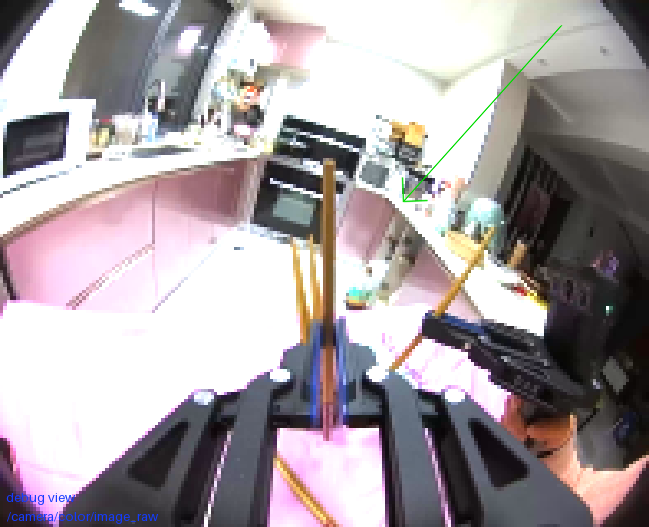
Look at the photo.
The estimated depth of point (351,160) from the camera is 2.40 m.
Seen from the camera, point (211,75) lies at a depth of 1.55 m.
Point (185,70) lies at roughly 1.33 m from the camera.
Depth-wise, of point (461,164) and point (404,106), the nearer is point (461,164).
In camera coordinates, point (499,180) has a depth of 1.36 m.
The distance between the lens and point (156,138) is 1.23 m.
